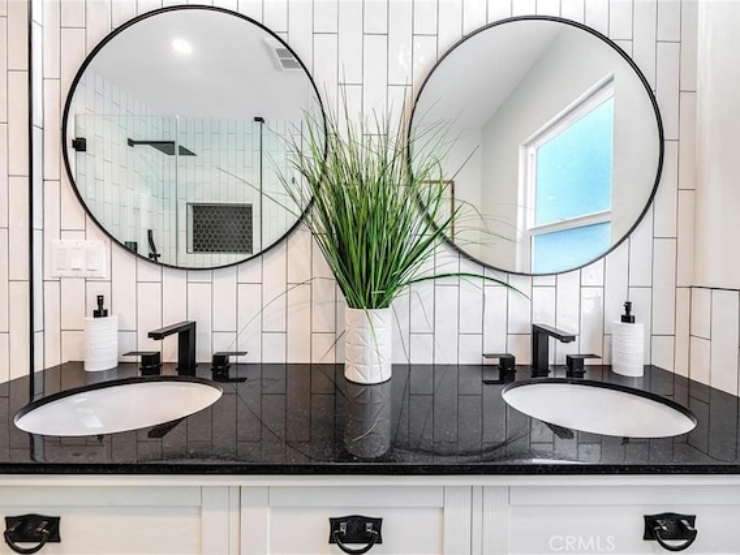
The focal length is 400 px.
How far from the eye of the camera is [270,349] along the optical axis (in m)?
1.25

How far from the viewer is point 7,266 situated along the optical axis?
115 centimetres

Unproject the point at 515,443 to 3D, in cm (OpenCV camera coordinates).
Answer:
(27, 31, 75)

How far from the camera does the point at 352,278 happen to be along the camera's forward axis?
1.04 meters

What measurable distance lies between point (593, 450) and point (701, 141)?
1055mm

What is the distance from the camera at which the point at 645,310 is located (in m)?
1.28

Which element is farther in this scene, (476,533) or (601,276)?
(601,276)

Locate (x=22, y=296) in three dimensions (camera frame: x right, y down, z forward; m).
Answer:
(-1.03, 0.06, 1.15)

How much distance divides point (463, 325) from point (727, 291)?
2.30ft

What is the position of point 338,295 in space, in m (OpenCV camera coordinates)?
(-0.10, 0.05, 1.25)

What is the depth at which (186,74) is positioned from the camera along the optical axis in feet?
3.87

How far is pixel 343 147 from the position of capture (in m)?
1.21

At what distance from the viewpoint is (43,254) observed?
1.19 metres

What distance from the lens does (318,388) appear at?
1.04 metres

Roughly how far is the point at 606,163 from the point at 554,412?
755 mm

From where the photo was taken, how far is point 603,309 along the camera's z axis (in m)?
1.27

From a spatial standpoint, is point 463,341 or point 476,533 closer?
point 476,533

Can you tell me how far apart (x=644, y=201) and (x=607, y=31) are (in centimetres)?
53

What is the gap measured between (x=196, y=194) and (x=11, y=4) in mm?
748

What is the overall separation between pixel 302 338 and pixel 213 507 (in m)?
0.61

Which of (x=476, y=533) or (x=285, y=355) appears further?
(x=285, y=355)
